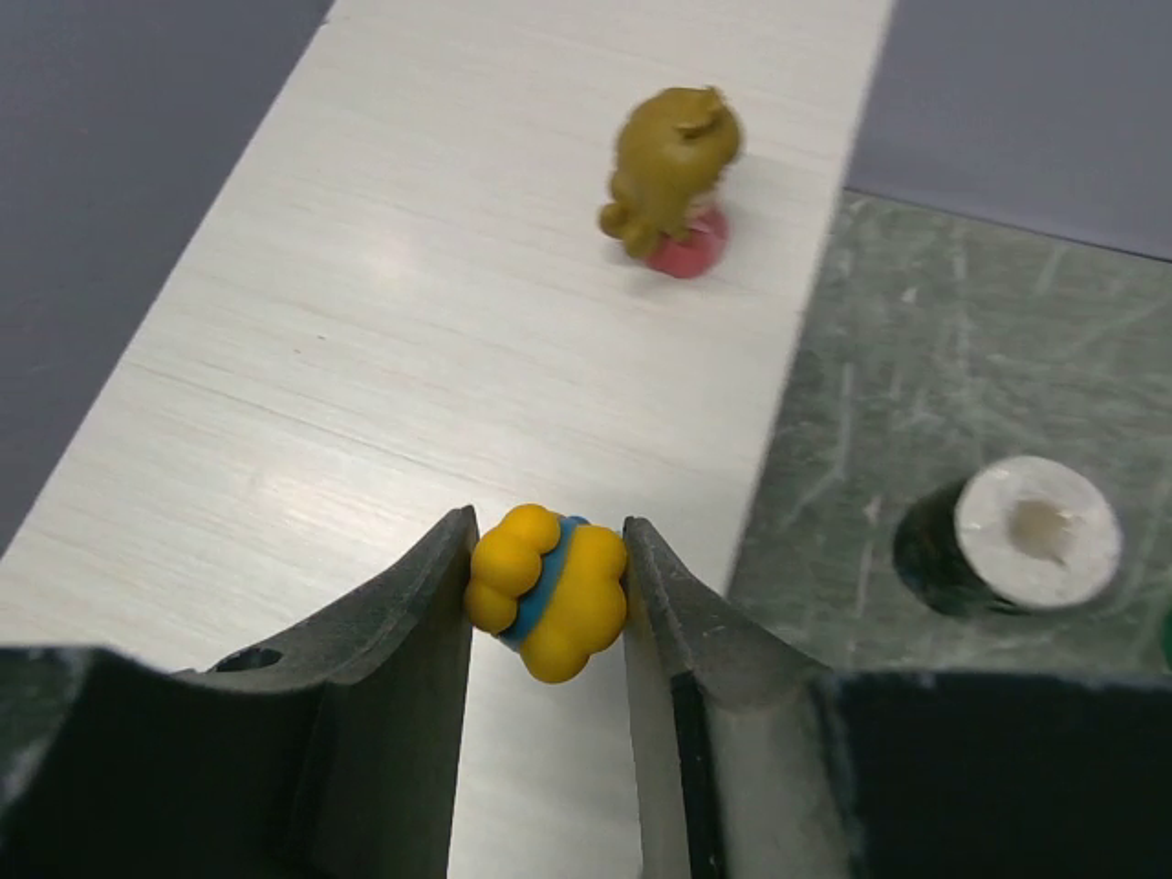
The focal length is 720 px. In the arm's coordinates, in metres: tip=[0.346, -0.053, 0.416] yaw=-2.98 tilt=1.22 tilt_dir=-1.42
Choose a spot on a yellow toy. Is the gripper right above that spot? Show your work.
Yellow toy: at (546, 594)
Going straight down, the gripper lands at: (555, 529)
Error right in the image ≈ -0.001 m
Error up in the image ≈ -0.016 m
Image right, in the arm's axes = (cos(yaw), sin(yaw)) = (cos(-2.98), sin(-2.98)) = (-0.987, -0.161)
Image up, in the arm's axes = (-sin(yaw), cos(yaw)) = (0.161, -0.987)
Move = error right × image right + error up × image up = -0.001 × (-0.987, -0.161) + (-0.016) × (0.161, -0.987) = (-0.002, 0.016) m
Goal = tip + move = (0.346, -0.053) + (-0.002, 0.016) = (0.344, -0.037) m
Distance to move = √((-0.002)² + 0.016²) = 0.016 m
Lined up (within 0.02 m)? 0.016 < 0.02, so yes
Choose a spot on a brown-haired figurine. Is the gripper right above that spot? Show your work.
Brown-haired figurine: at (678, 145)
Going straight down, the gripper lands at: (555, 529)
Error right in the image ≈ 0.029 m
Error up in the image ≈ 0.103 m
Image right, in the arm's axes = (cos(yaw), sin(yaw)) = (cos(-2.98), sin(-2.98)) = (-0.987, -0.161)
Image up, in the arm's axes = (-sin(yaw), cos(yaw)) = (0.161, -0.987)
Move = error right × image right + error up × image up = 0.029 × (-0.987, -0.161) + 0.103 × (0.161, -0.987) = (-0.012, -0.106) m
Goal = tip + move = (0.346, -0.053) + (-0.012, -0.106) = (0.334, -0.159) m
Distance to move = √((-0.012)² + (-0.106)²) = 0.107 m
Lined up (within 0.02 m)? 0.107 ≥ 0.02, so no
